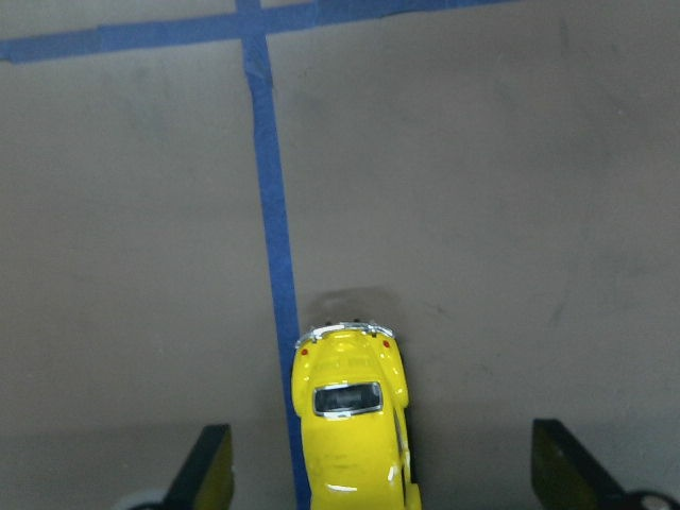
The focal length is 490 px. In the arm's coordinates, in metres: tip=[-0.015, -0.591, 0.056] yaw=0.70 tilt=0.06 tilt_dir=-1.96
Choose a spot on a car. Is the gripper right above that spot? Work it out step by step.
Car: pixel (347, 379)
Where the gripper would land: (378, 407)
Offset right in the image ≈ -0.012 m
Offset up in the image ≈ 0.009 m
Image right, in the arm's axes = (cos(yaw), sin(yaw)) = (cos(0.70), sin(0.70)) = (0.765, 0.644)
Image up, in the arm's axes = (-sin(yaw), cos(yaw)) = (-0.644, 0.765)
Move = offset right × image right + offset up × image up = -0.012 × (0.765, 0.644) + 0.009 × (-0.644, 0.765) = (-0.015, -0.001) m
Target = tip + move = (-0.015, -0.591) + (-0.015, -0.001) = (-0.030, -0.592) m
Length of the move = √((-0.015)² + (-0.001)²) = 0.015 m
Lined up (within 0.02 m)? 0.015 < 0.02, so yes
